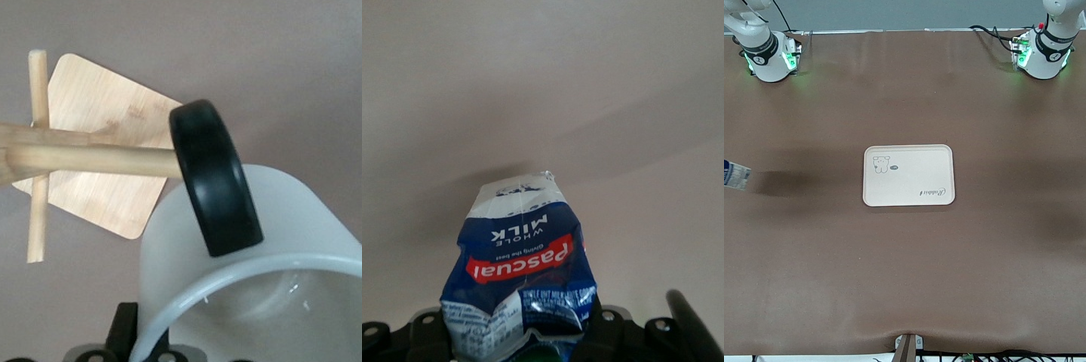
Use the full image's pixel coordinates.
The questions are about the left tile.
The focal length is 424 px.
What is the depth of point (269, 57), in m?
0.465
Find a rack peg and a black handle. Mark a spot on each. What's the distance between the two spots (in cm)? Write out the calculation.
Rack peg: pixel (94, 158), depth: about 15.7 cm
Black handle: pixel (215, 178), depth: about 11.5 cm
Gap in the image plane: about 4.1 cm
Depth gap = 15.7 - 11.5 = 4.2 cm
Total distance = sqrt(gap in the image plane^2 + depth gap^2) = sqrt(4.1^2 + 4.2^2) = 5.9 cm
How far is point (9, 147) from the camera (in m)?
0.169
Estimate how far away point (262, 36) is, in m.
0.463
